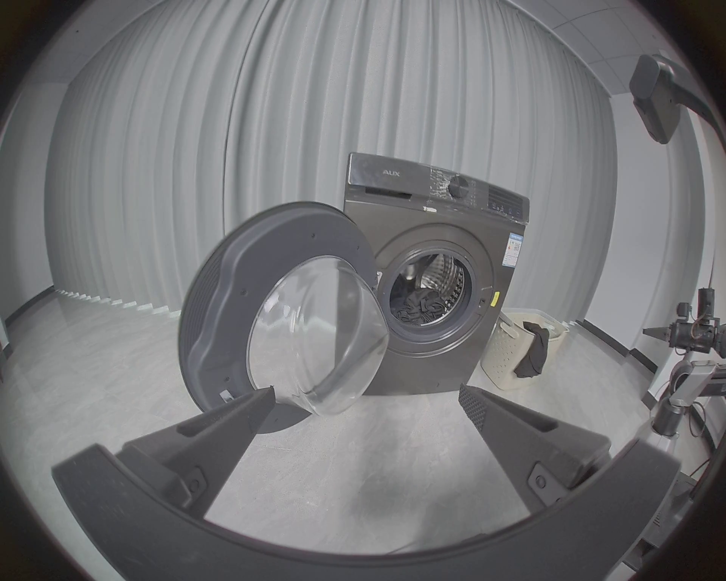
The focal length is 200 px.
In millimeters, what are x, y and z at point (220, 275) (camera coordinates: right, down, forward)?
(-167, -16, 200)

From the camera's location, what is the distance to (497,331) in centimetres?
86.3

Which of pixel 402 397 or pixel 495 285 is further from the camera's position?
pixel 402 397

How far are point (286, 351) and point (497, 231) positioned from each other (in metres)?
0.647

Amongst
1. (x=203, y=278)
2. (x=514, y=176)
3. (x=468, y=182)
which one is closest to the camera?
(x=203, y=278)

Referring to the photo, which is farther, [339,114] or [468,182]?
[339,114]

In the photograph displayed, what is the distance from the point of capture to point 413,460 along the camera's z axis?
1.683ft

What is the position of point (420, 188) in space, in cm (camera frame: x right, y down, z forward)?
(15.0, -26.4, 46.4)

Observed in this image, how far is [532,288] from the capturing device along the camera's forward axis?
1288 millimetres

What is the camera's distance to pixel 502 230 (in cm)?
52.4

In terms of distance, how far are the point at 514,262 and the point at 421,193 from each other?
41.8 centimetres

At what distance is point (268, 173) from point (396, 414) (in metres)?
1.264

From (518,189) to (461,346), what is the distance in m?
1.127

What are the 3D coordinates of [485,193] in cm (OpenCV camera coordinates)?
(35.9, -28.1, 48.0)

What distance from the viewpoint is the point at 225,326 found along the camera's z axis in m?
0.205

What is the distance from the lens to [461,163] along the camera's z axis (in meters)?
0.934

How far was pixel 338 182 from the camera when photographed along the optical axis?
924 millimetres

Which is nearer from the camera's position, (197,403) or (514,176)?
(197,403)

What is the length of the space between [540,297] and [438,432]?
1511 mm

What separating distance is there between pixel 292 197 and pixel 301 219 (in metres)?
0.805

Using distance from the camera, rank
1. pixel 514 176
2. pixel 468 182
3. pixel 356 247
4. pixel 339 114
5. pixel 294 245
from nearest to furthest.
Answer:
pixel 294 245 → pixel 356 247 → pixel 468 182 → pixel 339 114 → pixel 514 176

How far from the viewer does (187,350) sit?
7.23 inches

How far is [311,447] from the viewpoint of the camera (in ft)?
1.740
